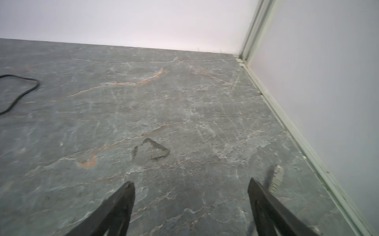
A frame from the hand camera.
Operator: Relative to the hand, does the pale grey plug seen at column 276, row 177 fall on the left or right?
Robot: right
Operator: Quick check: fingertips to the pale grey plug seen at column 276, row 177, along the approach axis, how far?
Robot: 55 mm
